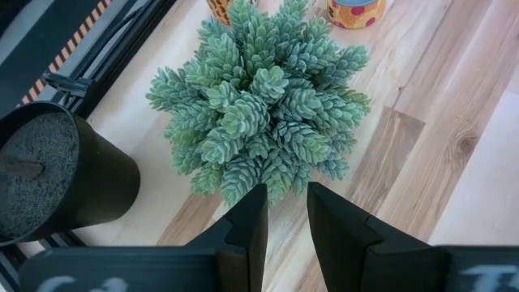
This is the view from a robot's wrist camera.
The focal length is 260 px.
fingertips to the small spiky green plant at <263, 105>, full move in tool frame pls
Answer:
Left by 0.9 cm; up by 2.8 cm; forward by 5.0 cm.
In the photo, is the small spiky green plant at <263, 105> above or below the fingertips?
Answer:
Above.
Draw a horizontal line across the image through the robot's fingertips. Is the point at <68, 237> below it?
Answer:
Yep.
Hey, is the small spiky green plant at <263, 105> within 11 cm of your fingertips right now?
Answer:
Yep.
